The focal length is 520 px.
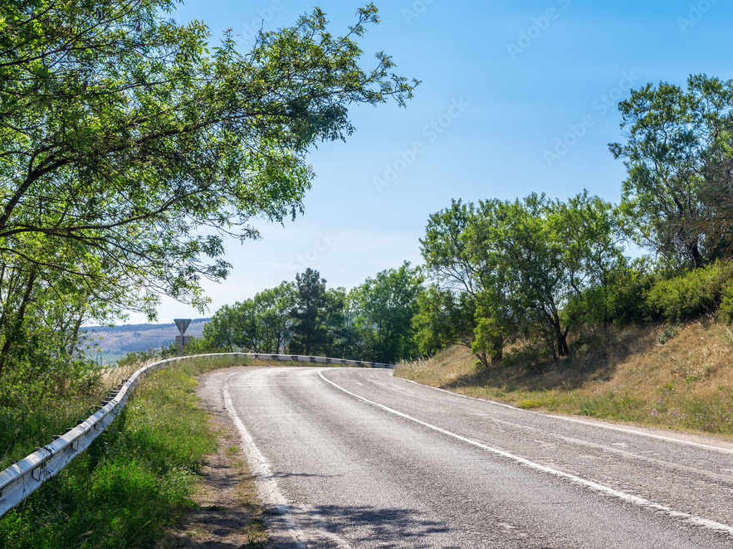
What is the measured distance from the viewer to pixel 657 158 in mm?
26145

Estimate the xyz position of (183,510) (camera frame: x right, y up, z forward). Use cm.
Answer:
(-205, -264, 579)

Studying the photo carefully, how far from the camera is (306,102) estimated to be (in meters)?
6.60

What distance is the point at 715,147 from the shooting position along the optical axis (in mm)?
23056

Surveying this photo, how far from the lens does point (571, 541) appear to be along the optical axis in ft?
14.8

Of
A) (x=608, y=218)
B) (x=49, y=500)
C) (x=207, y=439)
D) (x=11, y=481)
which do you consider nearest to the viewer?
(x=11, y=481)

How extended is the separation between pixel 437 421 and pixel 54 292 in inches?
325

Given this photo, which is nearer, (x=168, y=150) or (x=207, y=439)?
(x=168, y=150)

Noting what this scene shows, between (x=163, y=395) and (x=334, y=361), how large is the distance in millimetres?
36511

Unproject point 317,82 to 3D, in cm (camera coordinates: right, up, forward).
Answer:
(-63, 249, 672)

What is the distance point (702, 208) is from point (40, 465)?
17.9m

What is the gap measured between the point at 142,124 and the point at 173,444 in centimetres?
490

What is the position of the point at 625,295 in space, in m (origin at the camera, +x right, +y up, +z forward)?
(11.30, -0.92, 22.70)

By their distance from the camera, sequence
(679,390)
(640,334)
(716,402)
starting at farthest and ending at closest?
1. (640,334)
2. (679,390)
3. (716,402)

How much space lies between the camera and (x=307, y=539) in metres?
4.86

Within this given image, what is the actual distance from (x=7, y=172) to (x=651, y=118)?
27940 millimetres

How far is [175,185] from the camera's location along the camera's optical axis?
692cm

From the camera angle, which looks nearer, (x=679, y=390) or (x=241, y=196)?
(x=241, y=196)

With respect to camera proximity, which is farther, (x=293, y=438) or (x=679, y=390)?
(x=679, y=390)

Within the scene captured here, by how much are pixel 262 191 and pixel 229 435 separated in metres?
5.61

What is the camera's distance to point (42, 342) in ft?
28.6

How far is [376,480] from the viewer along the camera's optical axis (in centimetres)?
687

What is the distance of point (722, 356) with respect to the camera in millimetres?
14792
